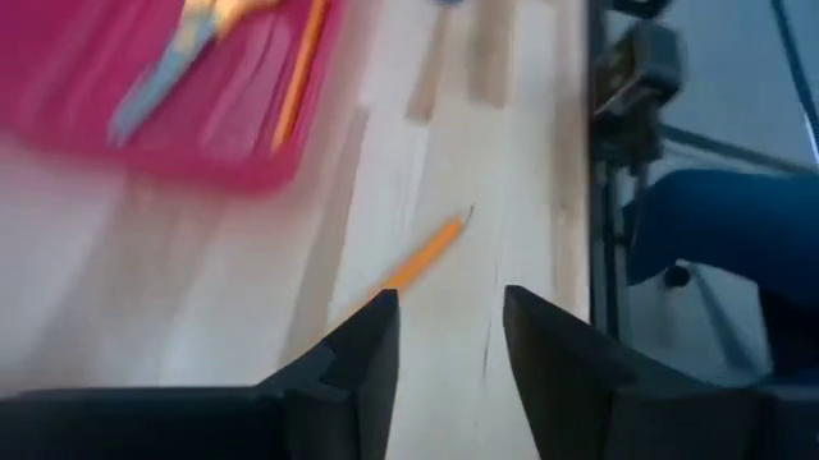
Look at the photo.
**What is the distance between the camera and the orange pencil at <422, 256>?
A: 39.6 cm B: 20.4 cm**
B

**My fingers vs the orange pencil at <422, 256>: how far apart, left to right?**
0.6 cm left

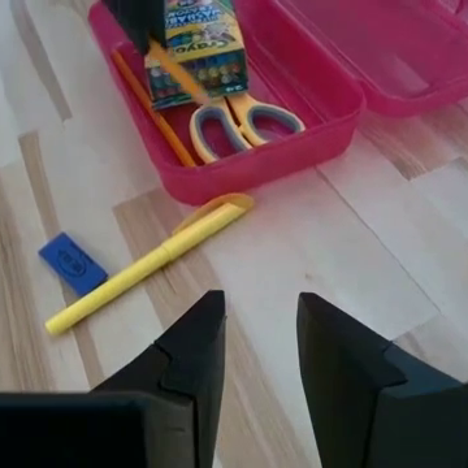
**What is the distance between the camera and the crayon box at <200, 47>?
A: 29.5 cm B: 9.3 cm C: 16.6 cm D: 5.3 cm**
A

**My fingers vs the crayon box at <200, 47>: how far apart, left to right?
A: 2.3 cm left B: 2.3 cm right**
A

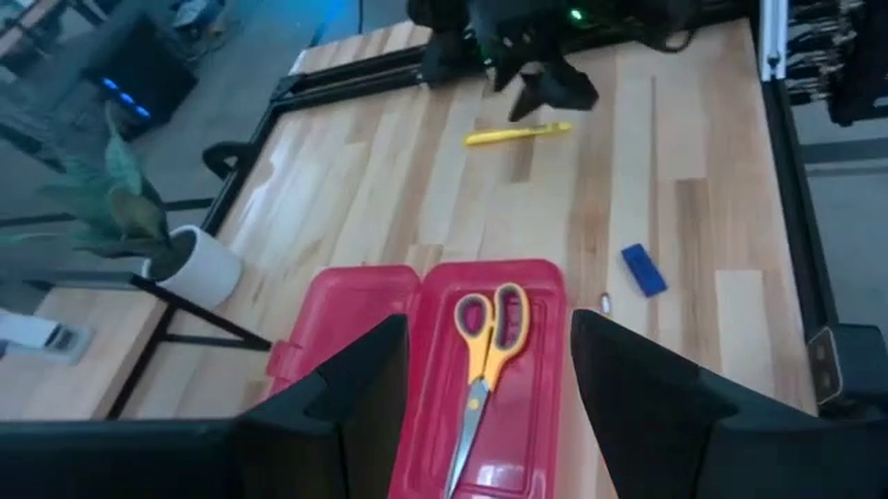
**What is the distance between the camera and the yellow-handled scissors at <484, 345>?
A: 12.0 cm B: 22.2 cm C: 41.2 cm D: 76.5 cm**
C

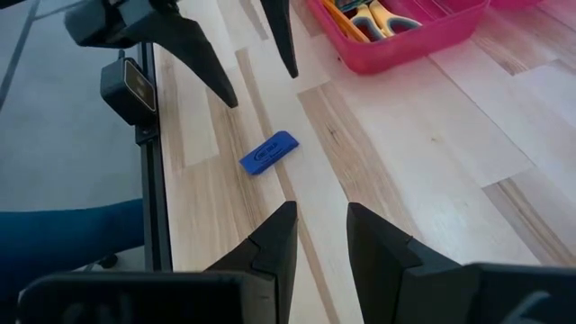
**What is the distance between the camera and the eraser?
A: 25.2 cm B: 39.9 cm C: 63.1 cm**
A

